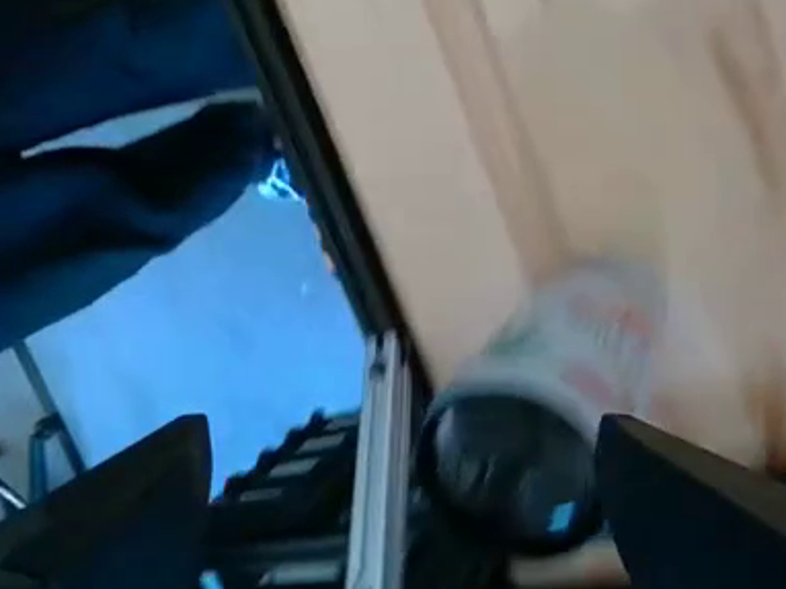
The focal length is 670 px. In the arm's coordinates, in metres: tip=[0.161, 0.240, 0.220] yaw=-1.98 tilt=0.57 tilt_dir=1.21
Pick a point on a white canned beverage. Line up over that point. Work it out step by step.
White canned beverage: pixel (551, 403)
Spot straight below the gripper: (660, 210)
Offset right in the image ≈ 0.004 m
Offset up in the image ≈ -0.021 m
Image right, in the arm's axes = (cos(yaw), sin(yaw)) = (cos(-1.98), sin(-1.98)) = (-0.398, -0.917)
Image up, in the arm's axes = (-sin(yaw), cos(yaw)) = (0.917, -0.398)
Move = offset right · image right + offset up · image up = 0.004 · (-0.398, -0.917) + (-0.021) · (0.917, -0.398) = (-0.021, 0.005) m
Goal = tip + move = (0.161, 0.240) + (-0.021, 0.005) = (0.140, 0.245) m
Distance to move = √((-0.021)² + 0.005²) = 0.022 m
Lined up before the move (within 0.02 m)? 0.022 ≥ 0.02, so no
